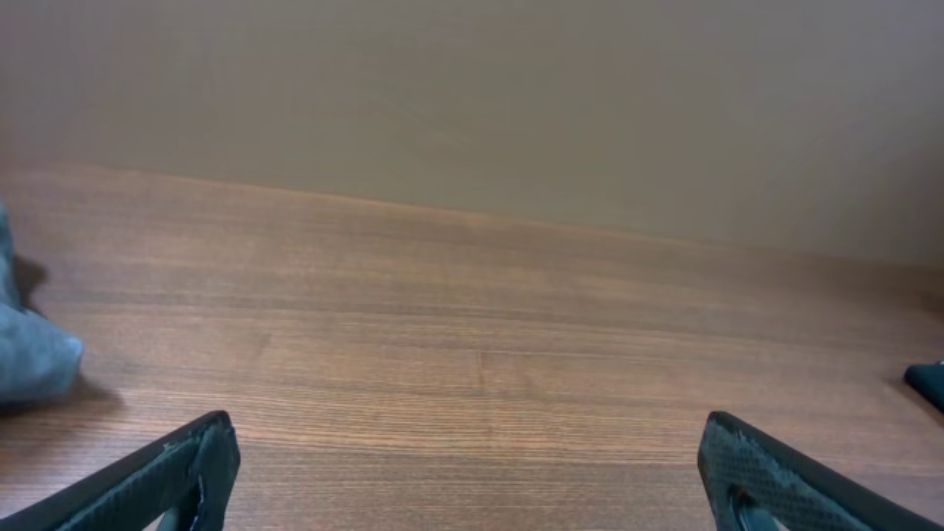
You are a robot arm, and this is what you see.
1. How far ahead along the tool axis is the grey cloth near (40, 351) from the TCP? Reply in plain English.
0.134 m along the approach axis.
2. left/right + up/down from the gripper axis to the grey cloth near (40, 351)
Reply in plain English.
Move the gripper 0.228 m to the left and 0.078 m down.
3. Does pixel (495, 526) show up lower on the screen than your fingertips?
Yes.
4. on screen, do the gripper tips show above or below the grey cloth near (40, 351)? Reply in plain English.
In the image, the gripper tips are below the grey cloth near (40, 351).
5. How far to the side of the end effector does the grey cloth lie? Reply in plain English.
0.228 m to the left.
